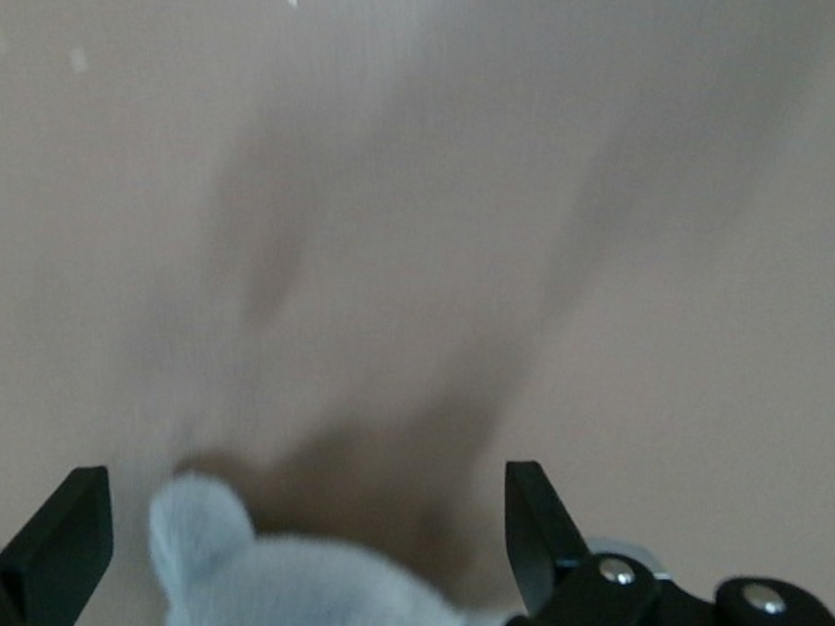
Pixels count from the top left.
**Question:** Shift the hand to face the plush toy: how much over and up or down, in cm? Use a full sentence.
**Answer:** For a straight-on approach to the plush toy, shift the end effector 2.0 centimeters to the left and 3.9 centimeters down.

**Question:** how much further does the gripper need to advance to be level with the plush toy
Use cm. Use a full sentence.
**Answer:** Moving straight along its axis, the tool tip reaches the level of the plush toy after 1.4 centimeters.

